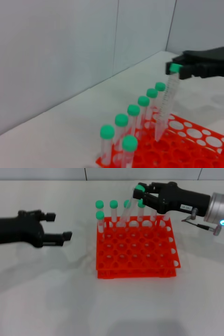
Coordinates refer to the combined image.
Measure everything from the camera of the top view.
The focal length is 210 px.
Between the point at (x=21, y=28) and the point at (x=201, y=93), the one that comes first in depth is the point at (x=21, y=28).
In camera coordinates, the point at (x=183, y=124) has a depth of 43 centimeters.
The point at (x=88, y=50) has a depth from the camera of 56 centimeters.
